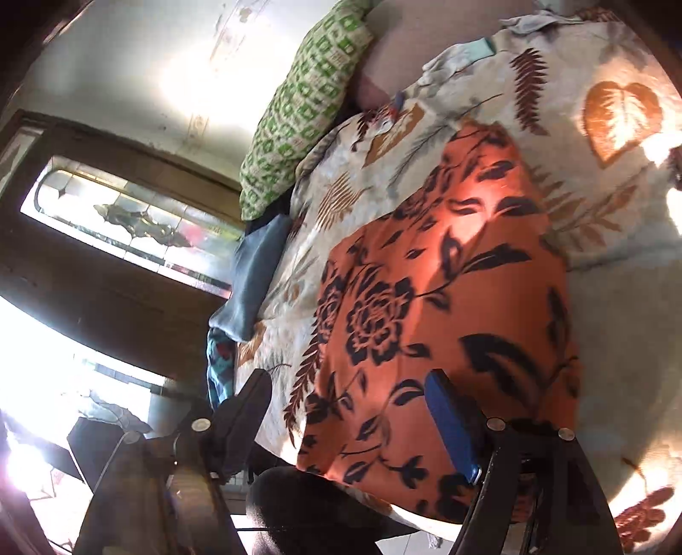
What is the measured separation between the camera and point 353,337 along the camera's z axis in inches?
8.31

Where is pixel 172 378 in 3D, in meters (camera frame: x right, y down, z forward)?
(-0.714, 0.320, 0.876)

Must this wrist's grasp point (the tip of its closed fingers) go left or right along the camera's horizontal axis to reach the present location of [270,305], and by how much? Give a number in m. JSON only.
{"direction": "left", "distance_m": 0.162}

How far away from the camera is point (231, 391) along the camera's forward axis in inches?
22.69

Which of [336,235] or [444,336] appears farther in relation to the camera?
[336,235]

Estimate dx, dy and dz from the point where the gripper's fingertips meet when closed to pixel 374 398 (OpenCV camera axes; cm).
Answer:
(1.8, 2.9, 3.9)

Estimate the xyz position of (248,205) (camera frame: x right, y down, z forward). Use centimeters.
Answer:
(-28.4, -27.8, 69.0)

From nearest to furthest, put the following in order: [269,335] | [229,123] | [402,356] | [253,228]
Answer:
[402,356] → [269,335] → [253,228] → [229,123]

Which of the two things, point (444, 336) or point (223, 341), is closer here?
point (444, 336)

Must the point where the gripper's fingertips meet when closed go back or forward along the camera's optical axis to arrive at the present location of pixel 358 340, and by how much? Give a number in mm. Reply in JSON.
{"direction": "forward", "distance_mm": 74}

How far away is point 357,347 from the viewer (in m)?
0.202

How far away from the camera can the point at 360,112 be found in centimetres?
52.6

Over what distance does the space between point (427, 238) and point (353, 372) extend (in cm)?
11.4

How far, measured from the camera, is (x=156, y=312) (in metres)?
0.880

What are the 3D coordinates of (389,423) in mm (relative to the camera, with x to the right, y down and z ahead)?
(27, 76, 149)

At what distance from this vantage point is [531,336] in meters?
0.097

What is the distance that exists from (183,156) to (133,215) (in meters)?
0.392

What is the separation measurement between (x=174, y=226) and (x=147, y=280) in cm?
27.9

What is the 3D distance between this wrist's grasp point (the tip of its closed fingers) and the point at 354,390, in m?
0.070

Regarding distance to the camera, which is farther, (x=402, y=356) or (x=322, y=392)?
(x=322, y=392)

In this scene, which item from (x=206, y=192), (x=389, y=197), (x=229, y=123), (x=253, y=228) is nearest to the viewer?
(x=389, y=197)

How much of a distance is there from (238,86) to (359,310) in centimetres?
107.6

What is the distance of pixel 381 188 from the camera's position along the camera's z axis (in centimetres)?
36.6

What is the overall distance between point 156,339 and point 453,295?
3.663 ft

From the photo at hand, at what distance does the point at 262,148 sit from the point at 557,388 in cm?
73.0

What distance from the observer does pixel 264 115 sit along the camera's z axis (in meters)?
0.579

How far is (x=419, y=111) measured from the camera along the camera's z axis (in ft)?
1.153
